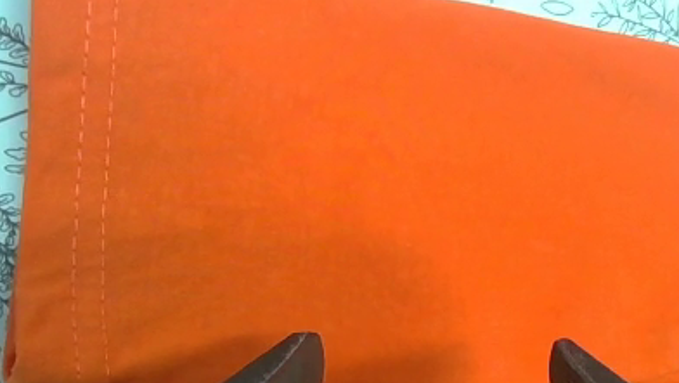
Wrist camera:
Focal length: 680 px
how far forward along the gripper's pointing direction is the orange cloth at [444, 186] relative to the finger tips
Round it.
~6 cm.

